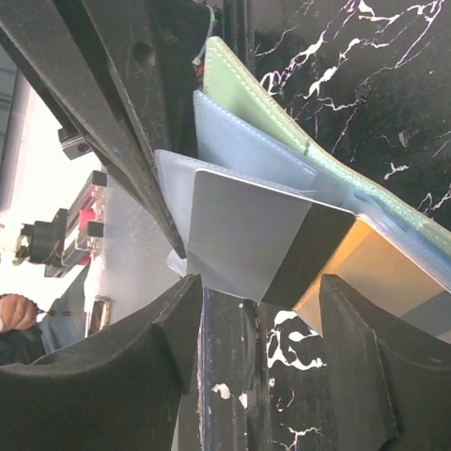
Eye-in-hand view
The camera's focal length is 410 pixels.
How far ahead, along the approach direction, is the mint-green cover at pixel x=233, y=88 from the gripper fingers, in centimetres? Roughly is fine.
Roughly 6 cm
